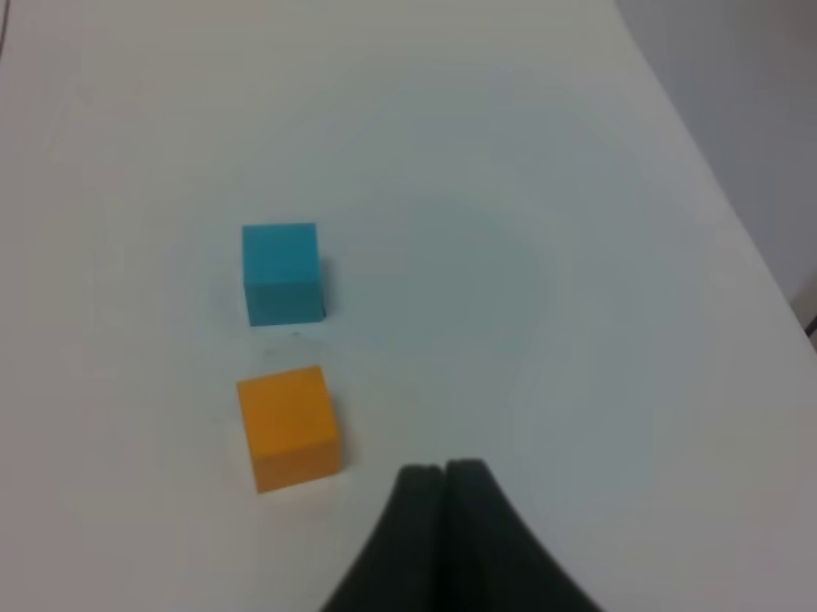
The blue cube located at 282,273: left or right of the hand?
Answer: left
Where does the orange cube located at 290,427 sit, left or right, with respect to the gripper?
Answer: left
The blue cube located at 282,273: how far in front of the fingers, along the direction the hand points? Use cm. Number only.
Answer: 29.0
